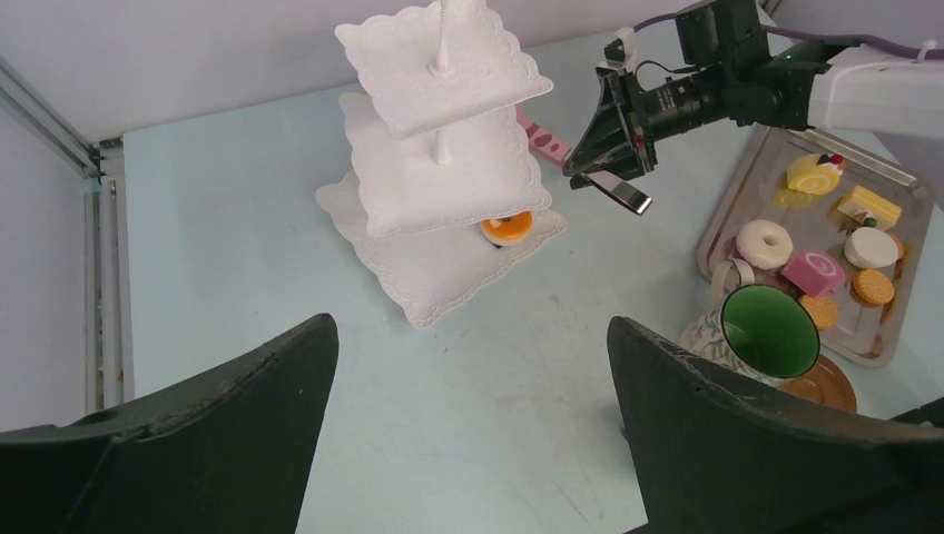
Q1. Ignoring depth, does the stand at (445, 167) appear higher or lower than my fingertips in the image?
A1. higher

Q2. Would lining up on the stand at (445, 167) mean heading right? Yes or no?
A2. no

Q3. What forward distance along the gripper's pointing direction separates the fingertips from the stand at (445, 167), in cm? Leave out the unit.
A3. 33.5

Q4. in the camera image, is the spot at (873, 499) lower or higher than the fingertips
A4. lower

